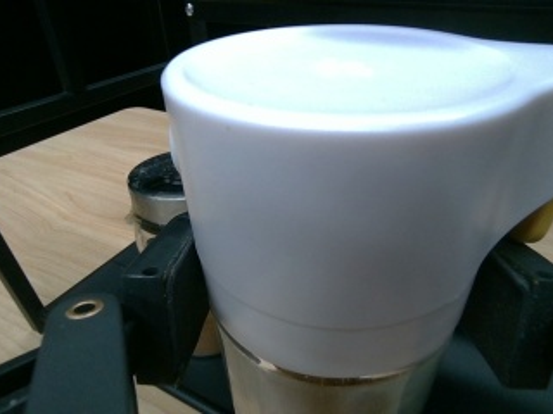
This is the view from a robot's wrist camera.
**How far into the scene is the white-lidded bottle at pixel (362, 173), counting from the camera?
a) 20 mm b) 41 mm**
b)

**How far into the scene is the surface at (311, 218), counting from the camera?
a) 45 mm b) 17 mm c) 27 mm**
a)

**How far into the scene is the surface at (114, 192), counting from the camera?
a) 660 mm b) 364 mm**
b)

